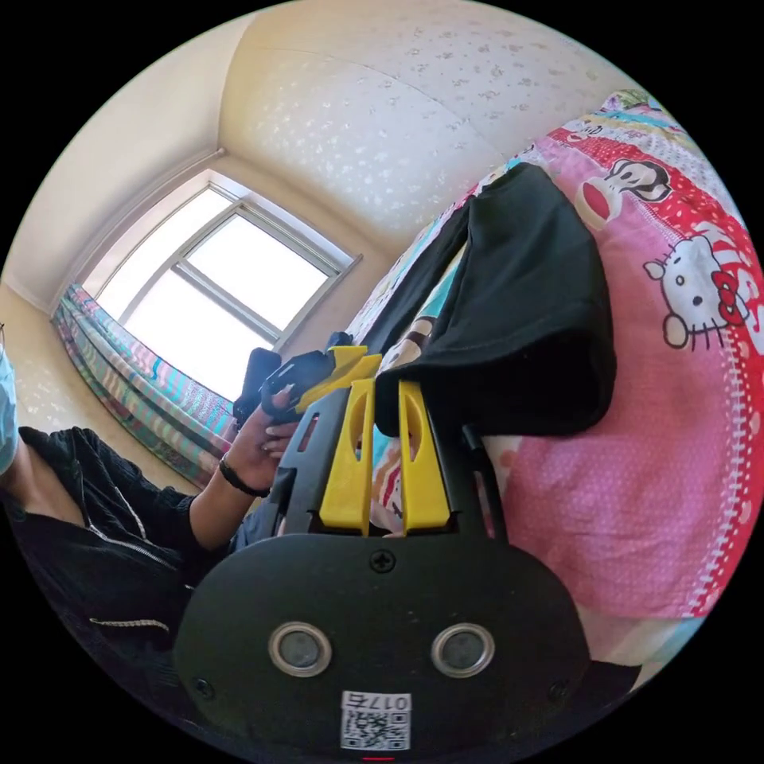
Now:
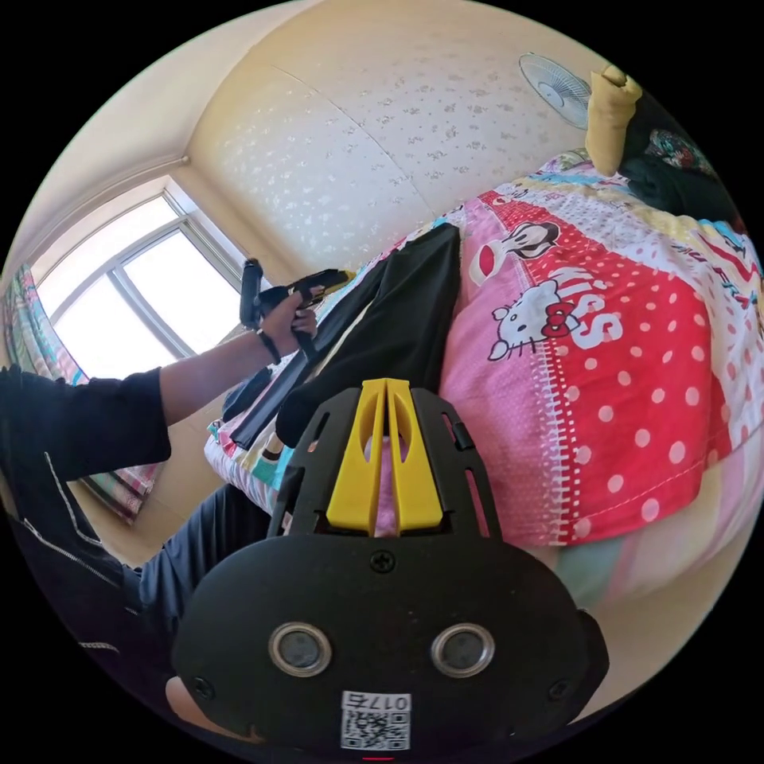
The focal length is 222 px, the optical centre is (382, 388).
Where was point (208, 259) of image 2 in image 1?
[273, 236]
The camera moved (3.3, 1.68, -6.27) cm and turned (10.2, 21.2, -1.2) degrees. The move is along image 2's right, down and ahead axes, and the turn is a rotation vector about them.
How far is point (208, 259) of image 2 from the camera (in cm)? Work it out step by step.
Same point in image 1: (273, 236)
Lens distortion: too large to triangulate
Estimated depth ≈ 151.4 cm
